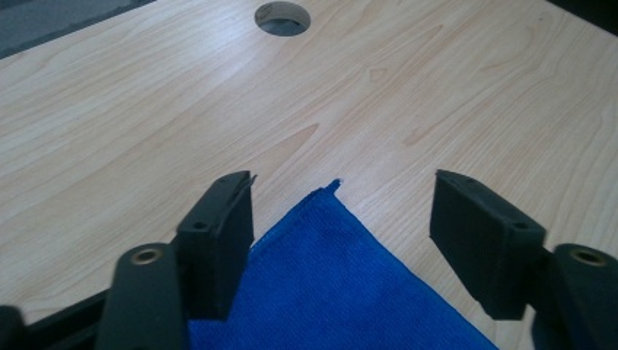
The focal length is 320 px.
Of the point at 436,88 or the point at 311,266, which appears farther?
the point at 436,88

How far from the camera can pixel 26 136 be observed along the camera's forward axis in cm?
19.4

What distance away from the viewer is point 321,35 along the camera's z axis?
0.272 metres

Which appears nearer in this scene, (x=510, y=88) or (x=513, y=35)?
(x=510, y=88)

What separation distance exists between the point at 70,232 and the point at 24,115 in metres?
0.094

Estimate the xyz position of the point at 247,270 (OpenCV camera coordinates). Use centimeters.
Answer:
(-3.2, 4.9, 16.1)

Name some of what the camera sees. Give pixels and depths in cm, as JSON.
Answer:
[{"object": "cloth", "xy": [328, 255], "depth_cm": 16.7}]

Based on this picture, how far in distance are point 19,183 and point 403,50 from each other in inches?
11.30

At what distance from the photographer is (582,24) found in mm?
326

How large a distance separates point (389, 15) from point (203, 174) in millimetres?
230

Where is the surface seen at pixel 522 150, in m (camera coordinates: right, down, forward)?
(0.156, -0.018, 0.231)

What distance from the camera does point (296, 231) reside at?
0.169 m

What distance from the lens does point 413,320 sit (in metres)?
0.158

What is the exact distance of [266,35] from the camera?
0.867 feet

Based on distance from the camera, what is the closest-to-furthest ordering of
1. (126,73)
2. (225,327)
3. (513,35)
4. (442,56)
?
(225,327) < (126,73) < (442,56) < (513,35)

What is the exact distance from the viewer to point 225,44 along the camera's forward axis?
9.99 inches

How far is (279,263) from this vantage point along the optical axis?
0.538ft

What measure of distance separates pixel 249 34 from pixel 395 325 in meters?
0.239
